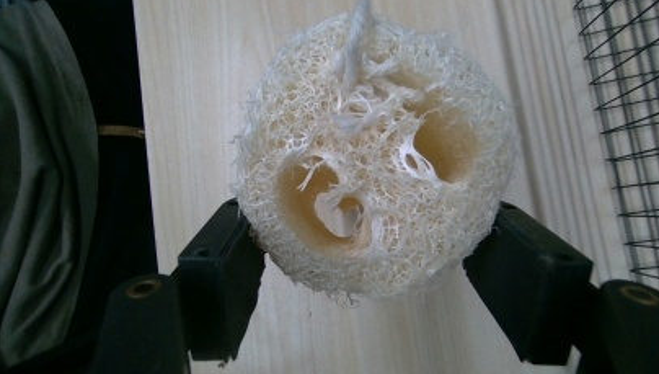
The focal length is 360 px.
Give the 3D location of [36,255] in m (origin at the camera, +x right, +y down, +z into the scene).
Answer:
(-0.222, 0.052, 0.267)

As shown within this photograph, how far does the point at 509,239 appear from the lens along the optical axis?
0.258ft

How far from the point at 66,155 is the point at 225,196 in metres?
0.189

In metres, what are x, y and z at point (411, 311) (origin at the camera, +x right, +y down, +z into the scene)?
(0.042, 0.064, 0.181)

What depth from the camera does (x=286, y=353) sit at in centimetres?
18.8

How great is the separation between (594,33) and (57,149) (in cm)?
37.4

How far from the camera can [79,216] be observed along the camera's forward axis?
29.3cm

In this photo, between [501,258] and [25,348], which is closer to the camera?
[501,258]

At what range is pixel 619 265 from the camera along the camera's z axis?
0.553 ft

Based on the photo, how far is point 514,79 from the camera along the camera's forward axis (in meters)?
0.183

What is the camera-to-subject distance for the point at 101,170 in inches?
12.38

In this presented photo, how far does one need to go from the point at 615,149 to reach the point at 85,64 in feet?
1.350

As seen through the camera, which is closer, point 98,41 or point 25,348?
point 25,348

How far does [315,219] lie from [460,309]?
131mm

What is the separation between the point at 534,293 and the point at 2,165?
0.338m

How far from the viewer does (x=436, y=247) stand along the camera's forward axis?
7.4 cm

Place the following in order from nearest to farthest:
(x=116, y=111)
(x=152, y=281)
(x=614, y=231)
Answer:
(x=152, y=281), (x=614, y=231), (x=116, y=111)

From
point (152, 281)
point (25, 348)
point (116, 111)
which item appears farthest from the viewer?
point (116, 111)

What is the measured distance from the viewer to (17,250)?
259mm

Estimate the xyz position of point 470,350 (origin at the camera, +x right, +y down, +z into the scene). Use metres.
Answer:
(0.071, 0.082, 0.175)

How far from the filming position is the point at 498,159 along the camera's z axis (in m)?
0.074

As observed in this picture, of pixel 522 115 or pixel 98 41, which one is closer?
pixel 522 115
